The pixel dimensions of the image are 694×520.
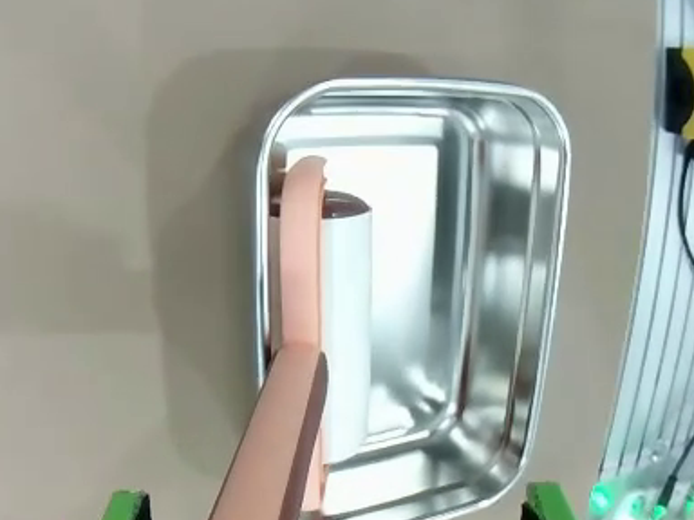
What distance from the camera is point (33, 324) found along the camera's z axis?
236 millimetres

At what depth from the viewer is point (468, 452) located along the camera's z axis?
0.305 m

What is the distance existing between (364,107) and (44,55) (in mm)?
128

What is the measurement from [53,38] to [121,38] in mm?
26

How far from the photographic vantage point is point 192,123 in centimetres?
24.5

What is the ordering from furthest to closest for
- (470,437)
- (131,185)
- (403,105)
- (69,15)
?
(470,437) → (403,105) → (131,185) → (69,15)

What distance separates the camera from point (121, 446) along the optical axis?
0.264 metres

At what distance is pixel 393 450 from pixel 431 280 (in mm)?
85

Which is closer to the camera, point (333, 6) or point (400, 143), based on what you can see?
point (333, 6)

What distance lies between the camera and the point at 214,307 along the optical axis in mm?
267

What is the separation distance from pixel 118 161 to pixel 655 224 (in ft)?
1.641

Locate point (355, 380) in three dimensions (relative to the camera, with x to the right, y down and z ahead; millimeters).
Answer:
(3, 46, 250)

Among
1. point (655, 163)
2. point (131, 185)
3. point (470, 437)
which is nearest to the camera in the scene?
point (131, 185)

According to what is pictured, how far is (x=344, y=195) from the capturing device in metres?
0.248

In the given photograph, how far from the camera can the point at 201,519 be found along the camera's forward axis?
28.9cm

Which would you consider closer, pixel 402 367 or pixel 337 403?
pixel 337 403

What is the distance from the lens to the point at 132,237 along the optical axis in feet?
0.806

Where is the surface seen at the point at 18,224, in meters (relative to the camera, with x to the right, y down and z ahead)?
(-0.122, -0.015, 0.225)

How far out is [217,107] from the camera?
24.7 cm

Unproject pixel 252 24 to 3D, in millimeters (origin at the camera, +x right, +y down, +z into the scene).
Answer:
(-36, -92, 244)

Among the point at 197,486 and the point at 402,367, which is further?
the point at 402,367

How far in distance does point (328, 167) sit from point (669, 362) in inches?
20.52

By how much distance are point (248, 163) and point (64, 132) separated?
2.89 inches
